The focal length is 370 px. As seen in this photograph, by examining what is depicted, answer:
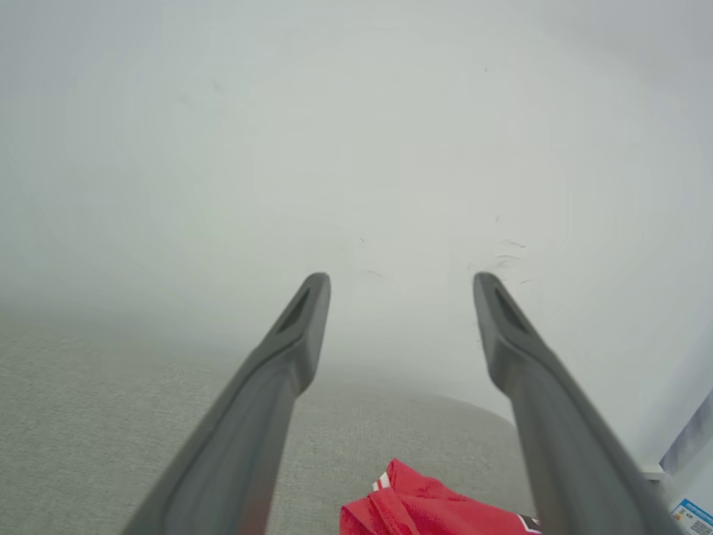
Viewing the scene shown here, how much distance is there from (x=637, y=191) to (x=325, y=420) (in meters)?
0.542

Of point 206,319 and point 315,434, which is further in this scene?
point 206,319

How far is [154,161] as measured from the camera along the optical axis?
52.4 centimetres

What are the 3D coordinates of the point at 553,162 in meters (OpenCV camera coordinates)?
(0.282, -0.151, 0.488)

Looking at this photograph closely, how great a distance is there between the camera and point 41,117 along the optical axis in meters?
0.512

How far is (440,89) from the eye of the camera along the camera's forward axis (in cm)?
46.5

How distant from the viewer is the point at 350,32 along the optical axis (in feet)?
1.474

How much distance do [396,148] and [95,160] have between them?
41.5cm

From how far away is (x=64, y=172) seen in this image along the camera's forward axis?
1.763 feet

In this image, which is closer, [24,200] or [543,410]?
[543,410]

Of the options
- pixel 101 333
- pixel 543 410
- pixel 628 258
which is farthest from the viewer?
pixel 101 333

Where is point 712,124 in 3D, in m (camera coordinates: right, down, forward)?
(0.516, -0.209, 0.453)

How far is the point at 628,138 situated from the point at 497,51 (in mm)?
229

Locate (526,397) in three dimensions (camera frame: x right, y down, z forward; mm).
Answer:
(35, 27, 70)

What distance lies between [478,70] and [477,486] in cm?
48.5

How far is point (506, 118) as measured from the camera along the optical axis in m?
0.472

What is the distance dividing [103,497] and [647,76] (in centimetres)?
73.7

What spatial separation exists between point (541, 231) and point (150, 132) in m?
0.571

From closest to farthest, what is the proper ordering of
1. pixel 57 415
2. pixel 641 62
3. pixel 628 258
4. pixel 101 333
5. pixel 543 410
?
pixel 543 410
pixel 57 415
pixel 641 62
pixel 628 258
pixel 101 333

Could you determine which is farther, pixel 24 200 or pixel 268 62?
pixel 24 200

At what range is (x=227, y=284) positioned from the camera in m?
0.586

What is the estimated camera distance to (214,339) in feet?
2.044

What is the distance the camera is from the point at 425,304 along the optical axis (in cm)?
58.0
